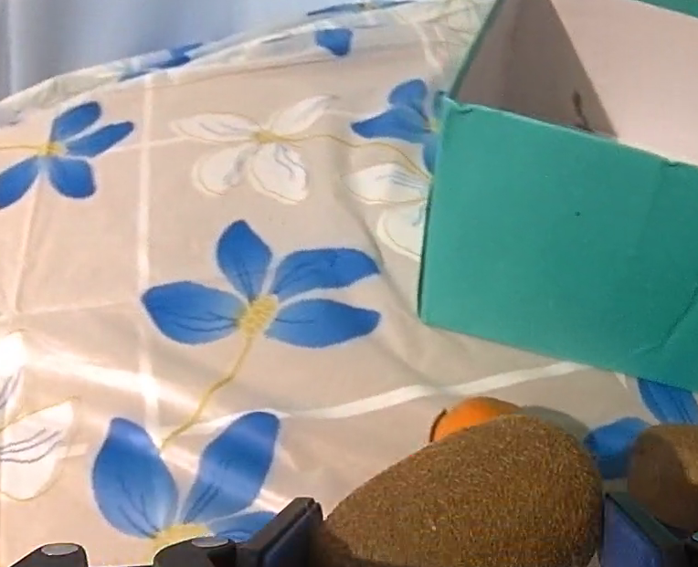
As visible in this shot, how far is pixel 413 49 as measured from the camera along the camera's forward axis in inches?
18.69

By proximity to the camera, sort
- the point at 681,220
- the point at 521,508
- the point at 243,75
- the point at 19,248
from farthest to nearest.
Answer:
the point at 243,75 > the point at 19,248 > the point at 681,220 > the point at 521,508

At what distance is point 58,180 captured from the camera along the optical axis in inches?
14.90

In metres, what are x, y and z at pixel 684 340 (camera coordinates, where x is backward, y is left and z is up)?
(-0.250, -0.133, -0.021)

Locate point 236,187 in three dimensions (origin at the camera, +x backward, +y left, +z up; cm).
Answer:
(-37.0, 6.2, 5.3)

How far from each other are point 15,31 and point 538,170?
16.66 inches

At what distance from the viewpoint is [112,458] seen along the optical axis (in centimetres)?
24.9

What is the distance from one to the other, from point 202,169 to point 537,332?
213 mm

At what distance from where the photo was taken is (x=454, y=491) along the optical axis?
126 mm

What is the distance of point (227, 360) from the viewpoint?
283 mm

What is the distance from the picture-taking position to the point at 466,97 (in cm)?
26.1

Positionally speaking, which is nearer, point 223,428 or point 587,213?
point 587,213

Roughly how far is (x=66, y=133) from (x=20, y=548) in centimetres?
27.9

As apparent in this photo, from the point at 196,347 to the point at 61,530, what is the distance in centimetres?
9.7

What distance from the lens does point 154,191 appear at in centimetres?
36.8

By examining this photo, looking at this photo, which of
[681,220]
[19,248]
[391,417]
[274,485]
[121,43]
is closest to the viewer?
[681,220]

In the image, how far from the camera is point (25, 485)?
0.786ft

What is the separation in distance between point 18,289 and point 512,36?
30.6 cm

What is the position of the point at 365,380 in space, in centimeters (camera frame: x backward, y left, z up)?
(-27.5, -0.7, -3.9)

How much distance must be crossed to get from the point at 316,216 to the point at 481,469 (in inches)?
9.22

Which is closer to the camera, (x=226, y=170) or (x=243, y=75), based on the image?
(x=226, y=170)

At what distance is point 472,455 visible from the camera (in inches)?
5.29

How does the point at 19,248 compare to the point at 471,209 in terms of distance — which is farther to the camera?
the point at 19,248
